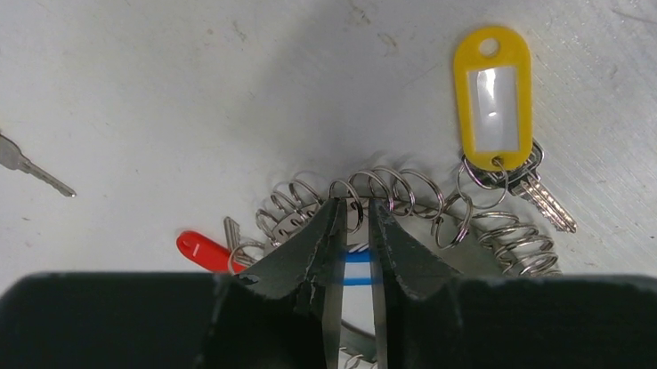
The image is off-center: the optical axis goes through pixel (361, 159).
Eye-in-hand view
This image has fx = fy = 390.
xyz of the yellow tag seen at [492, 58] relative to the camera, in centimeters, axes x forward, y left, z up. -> (11.4, -3.9, 3.0)
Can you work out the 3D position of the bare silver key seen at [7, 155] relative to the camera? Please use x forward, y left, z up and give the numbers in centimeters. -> (21.1, 19.5, 0.2)
